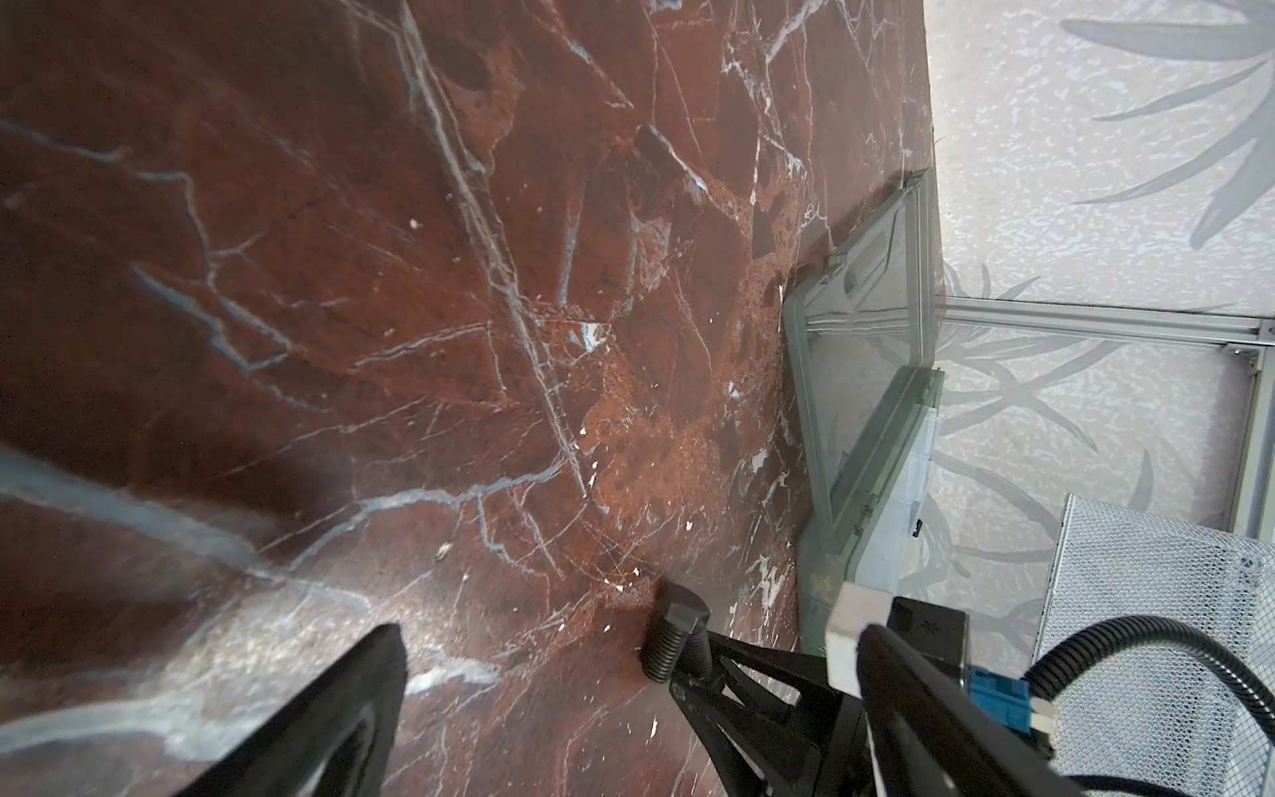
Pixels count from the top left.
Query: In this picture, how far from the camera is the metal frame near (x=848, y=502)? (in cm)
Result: Approximately 38.7 cm.
